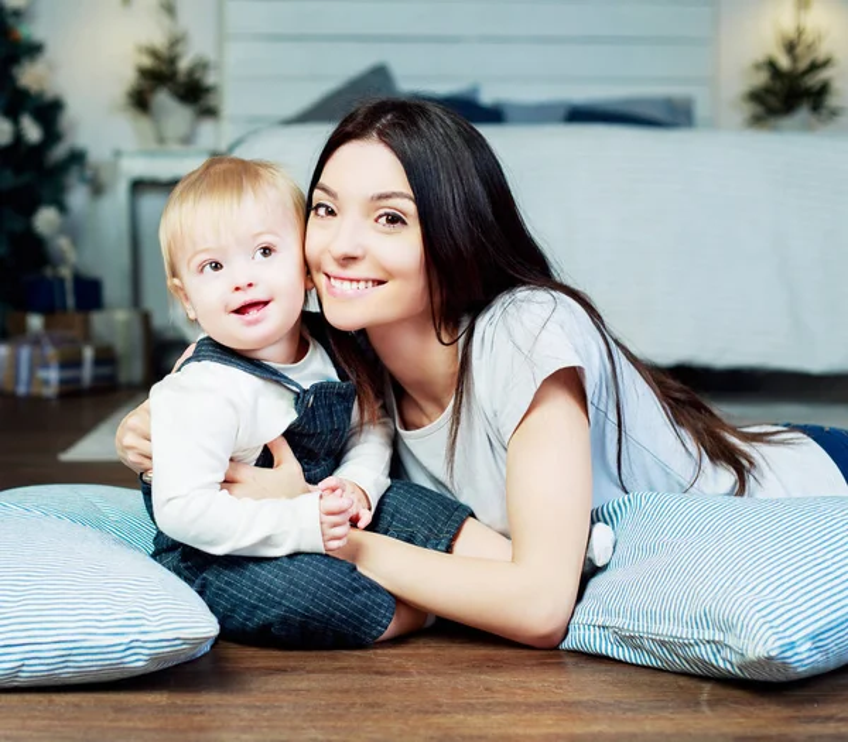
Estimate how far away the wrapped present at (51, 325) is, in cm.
462.9
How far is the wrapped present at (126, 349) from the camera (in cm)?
469.1
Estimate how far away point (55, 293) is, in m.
4.738
